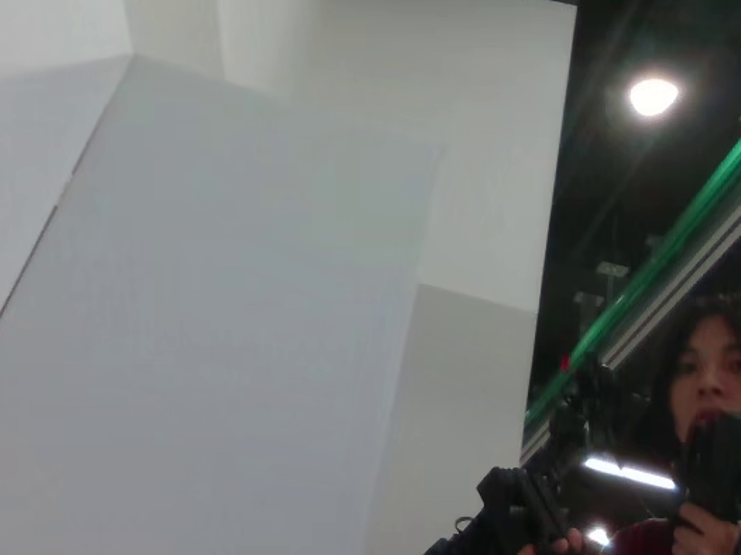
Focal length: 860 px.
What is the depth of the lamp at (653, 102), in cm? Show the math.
Physical size ≈ 16.8 cm
Endpoints: (653, 78), (653, 116)
Size in pixels = 116 - 78 = 38 px
Distance = focal length * physical size / size in pixels = 860 * 16.8 / 38 = 380.2 cm
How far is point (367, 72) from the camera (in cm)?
250.9
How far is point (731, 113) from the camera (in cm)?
390.6
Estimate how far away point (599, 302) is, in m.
5.255
